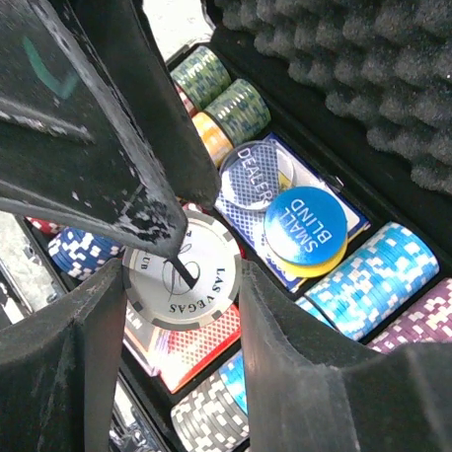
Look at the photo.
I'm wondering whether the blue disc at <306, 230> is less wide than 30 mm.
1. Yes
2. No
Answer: 2.
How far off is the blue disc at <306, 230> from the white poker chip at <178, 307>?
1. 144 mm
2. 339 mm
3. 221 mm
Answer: 1.
